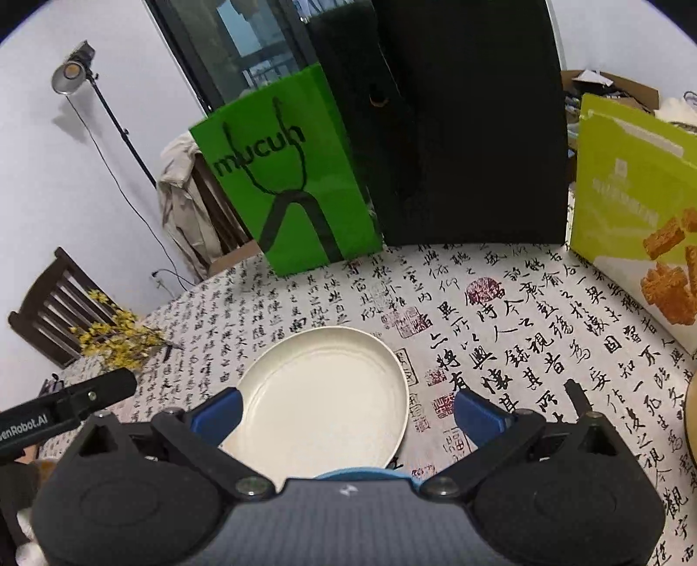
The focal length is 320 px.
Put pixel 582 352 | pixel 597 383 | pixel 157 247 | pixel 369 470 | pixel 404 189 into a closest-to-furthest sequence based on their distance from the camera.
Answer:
pixel 369 470, pixel 597 383, pixel 582 352, pixel 404 189, pixel 157 247

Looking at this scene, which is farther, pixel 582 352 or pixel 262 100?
pixel 262 100

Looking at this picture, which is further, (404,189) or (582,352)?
(404,189)

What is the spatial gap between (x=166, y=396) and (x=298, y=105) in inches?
17.57

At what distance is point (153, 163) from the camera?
1346 mm

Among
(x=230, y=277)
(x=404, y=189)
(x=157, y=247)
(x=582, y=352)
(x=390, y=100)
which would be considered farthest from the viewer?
(x=157, y=247)

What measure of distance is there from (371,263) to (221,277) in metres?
0.313

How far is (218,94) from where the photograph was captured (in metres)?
1.419

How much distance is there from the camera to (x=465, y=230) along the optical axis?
403 millimetres

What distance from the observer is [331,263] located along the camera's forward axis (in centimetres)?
49.4

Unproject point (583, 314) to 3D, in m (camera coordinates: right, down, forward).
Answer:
(0.255, -0.001, 0.285)

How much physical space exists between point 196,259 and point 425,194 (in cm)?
110.2

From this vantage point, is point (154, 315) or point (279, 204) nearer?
point (279, 204)

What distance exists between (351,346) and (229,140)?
30.1 centimetres

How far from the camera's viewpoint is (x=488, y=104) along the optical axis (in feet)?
0.859

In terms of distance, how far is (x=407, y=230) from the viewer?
0.436 metres

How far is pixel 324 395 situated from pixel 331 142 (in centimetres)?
29.6

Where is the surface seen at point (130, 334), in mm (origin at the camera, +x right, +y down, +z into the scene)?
(-377, 34, 466)

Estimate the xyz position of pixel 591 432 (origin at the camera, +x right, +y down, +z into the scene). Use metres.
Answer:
(0.068, 0.033, 0.068)

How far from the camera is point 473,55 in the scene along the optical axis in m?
0.226

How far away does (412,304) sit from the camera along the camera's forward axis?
0.384 meters

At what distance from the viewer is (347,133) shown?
347 millimetres

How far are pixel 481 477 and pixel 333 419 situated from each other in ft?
0.905
